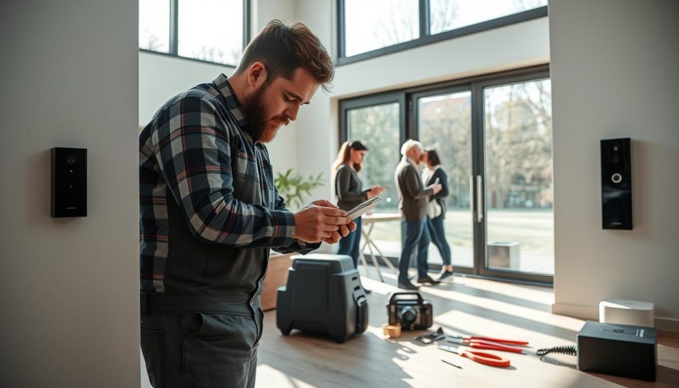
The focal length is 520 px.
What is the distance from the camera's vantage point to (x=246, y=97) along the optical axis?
3.89 ft

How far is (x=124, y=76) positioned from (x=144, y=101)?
17.3 feet

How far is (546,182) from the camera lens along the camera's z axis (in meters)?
5.47

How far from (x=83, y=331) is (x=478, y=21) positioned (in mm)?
5636

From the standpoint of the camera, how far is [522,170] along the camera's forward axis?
18.4ft

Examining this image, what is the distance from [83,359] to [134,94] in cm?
58

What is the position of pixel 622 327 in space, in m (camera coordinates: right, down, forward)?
(1.66, 0.78, 3.04)

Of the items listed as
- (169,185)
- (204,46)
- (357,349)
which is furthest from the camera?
(204,46)

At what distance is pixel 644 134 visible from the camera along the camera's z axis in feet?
12.6

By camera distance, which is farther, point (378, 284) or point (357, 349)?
point (378, 284)

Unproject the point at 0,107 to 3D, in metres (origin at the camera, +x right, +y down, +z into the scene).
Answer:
(-0.63, -0.16, 0.97)

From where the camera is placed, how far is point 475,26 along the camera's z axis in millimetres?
5770

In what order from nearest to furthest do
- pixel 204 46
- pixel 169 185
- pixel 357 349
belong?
pixel 169 185 → pixel 357 349 → pixel 204 46

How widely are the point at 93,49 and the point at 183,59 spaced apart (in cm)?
580

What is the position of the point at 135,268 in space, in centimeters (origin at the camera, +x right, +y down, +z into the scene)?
(-45, 17, 115)

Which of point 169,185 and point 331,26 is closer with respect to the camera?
point 169,185

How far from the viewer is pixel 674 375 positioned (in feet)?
9.19

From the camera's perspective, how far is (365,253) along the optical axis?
7.05 m

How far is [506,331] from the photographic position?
145 inches

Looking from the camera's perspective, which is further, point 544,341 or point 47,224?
point 544,341

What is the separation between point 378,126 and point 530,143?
2070mm

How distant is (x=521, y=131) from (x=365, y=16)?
111 inches

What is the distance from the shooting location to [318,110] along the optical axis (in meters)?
7.36
